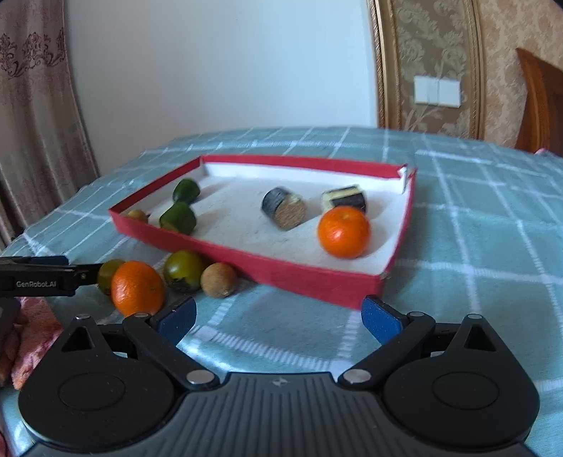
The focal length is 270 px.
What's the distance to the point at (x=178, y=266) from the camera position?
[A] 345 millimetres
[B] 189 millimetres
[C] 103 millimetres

B

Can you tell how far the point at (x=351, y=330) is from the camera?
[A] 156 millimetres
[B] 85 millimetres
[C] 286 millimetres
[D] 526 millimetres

A

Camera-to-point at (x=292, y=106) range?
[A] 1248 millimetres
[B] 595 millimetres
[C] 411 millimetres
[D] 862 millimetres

D

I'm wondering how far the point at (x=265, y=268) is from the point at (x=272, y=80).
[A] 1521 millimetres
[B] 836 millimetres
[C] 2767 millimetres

B

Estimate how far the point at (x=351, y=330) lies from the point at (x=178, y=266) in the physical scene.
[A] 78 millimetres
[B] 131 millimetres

B

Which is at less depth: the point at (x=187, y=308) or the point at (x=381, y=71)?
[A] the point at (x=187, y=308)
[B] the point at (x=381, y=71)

A

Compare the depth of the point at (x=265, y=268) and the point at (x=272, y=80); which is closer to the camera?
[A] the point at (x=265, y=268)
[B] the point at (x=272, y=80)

A

